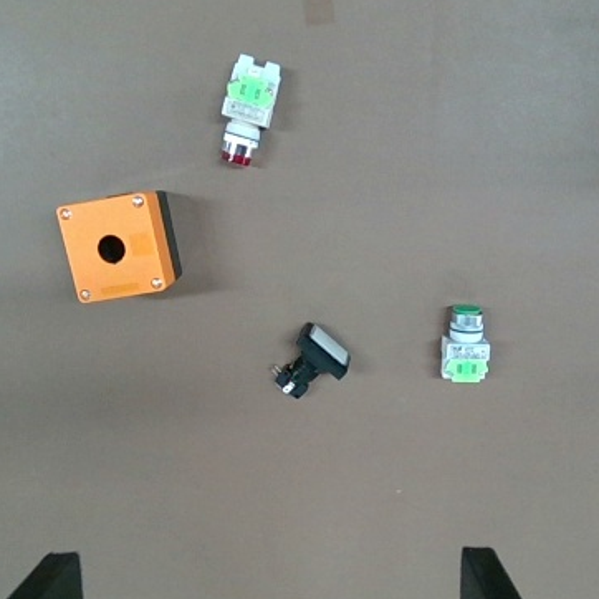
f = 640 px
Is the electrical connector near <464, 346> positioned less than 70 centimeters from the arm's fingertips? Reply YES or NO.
YES
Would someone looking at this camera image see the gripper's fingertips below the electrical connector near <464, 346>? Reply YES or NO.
YES
